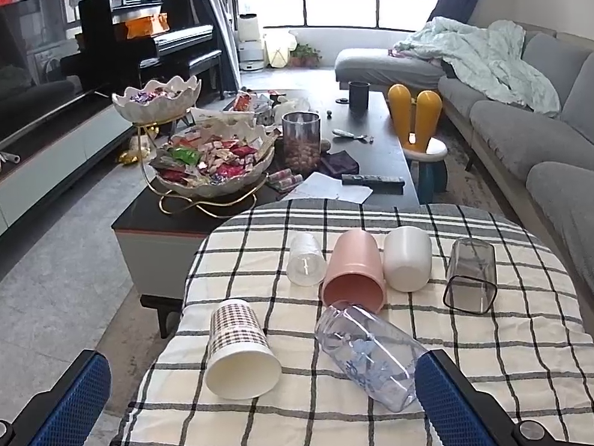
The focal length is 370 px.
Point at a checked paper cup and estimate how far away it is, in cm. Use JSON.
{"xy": [240, 348], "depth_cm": 32.3}
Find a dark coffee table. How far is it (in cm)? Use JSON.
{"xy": [387, 164], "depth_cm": 95.3}
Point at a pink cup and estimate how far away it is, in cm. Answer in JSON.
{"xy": [355, 268], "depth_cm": 39.3}
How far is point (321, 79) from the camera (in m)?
3.54
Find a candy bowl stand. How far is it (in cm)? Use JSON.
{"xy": [206, 161], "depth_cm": 80.2}
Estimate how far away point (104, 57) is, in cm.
206.8
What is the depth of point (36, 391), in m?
0.88
